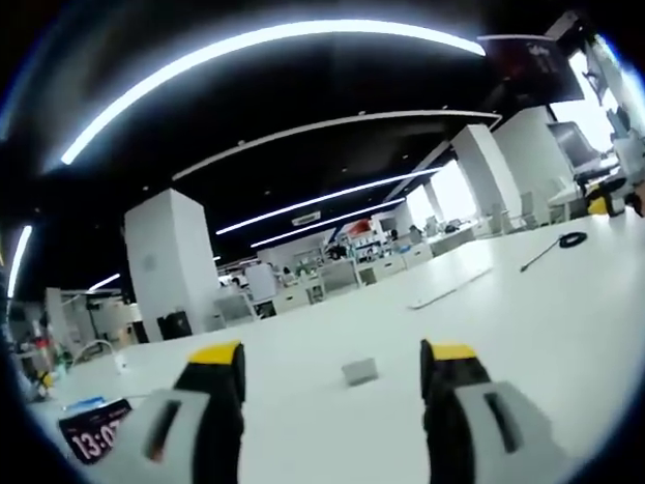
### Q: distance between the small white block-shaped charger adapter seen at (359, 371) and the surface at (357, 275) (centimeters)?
214.7 cm.

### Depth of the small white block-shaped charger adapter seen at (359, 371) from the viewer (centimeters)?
26.5 cm.

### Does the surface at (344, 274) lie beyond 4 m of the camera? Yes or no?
No.

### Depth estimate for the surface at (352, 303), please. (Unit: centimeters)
81.7 cm.

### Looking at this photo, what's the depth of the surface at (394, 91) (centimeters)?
241.1 cm.

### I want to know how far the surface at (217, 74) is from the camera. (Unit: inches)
57.9 in.

